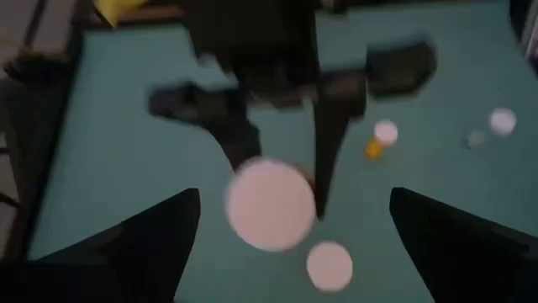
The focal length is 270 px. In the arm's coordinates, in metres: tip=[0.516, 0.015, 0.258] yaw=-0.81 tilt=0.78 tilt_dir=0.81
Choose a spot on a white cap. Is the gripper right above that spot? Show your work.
White cap: at (271, 204)
Where the gripper would land: (294, 217)
Gap right in the picture ≈ -0.011 m
Gap up in the picture ≈ 0.007 m
Picture right, in the arm's axes = (cos(yaw), sin(yaw)) = (cos(-0.81), sin(-0.81)) = (0.689, -0.724)
Picture up, in the arm's axes = (-sin(yaw), cos(yaw)) = (0.724, 0.689)
Move = gap right · picture right + gap up · picture up = -0.011 · (0.689, -0.724) + 0.007 · (0.724, 0.689) = (-0.003, 0.013) m
Goal = tip + move = (0.516, 0.015) + (-0.003, 0.013) = (0.513, 0.028) m
Distance to move = √((-0.003)² + 0.013²) = 0.013 m
Lined up (within 0.02 m)? 0.013 < 0.02, so yes
